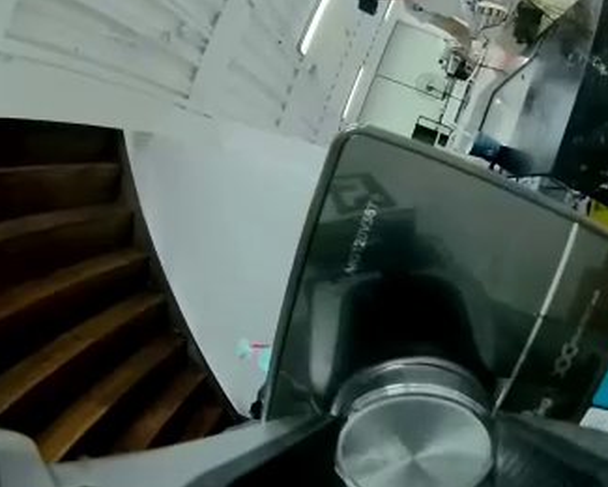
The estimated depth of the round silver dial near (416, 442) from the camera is 3.1 inches.
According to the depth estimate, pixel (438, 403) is 2.9 inches from the camera.
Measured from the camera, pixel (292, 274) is 4.3 inches away.
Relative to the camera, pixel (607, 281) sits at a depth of 2.6 inches.
